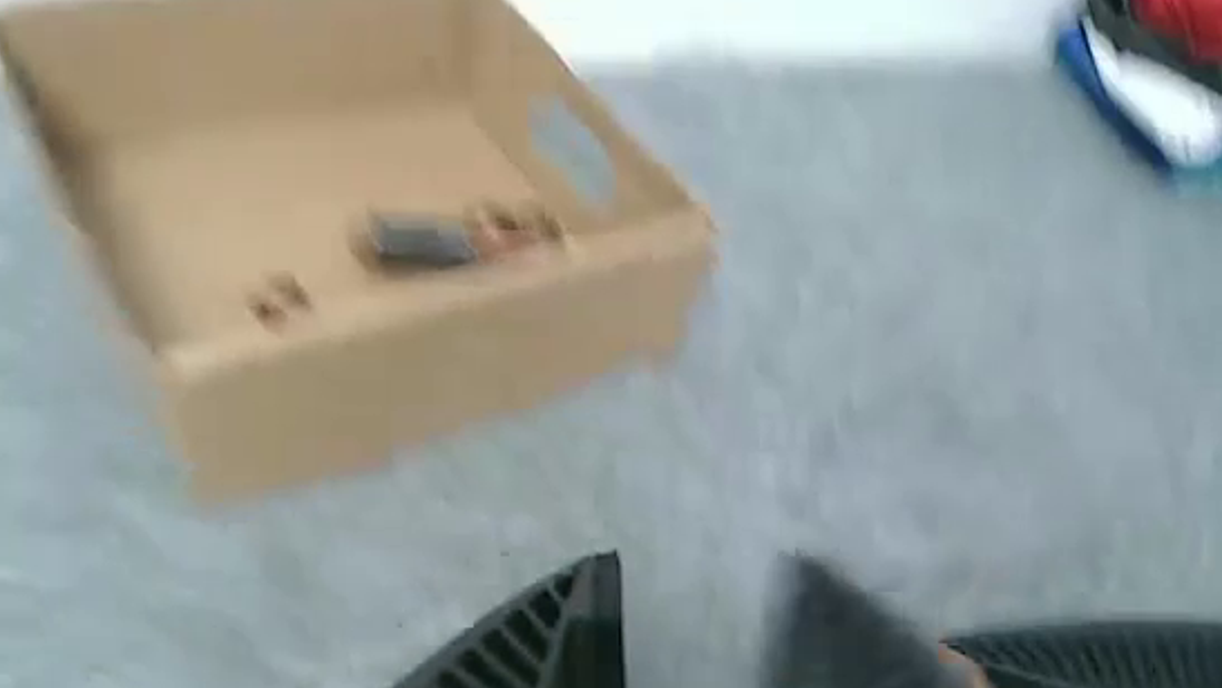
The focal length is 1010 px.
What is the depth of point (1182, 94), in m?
0.609
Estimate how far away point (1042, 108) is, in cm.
65.3
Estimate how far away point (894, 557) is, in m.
0.374
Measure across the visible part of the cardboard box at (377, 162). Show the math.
Real size: about 19.7 cm
Endpoints: (97, 268), (581, 86)
Size in pixels = sqrt((581 - 97)^2 + (268 - 86)^2) = 517 px
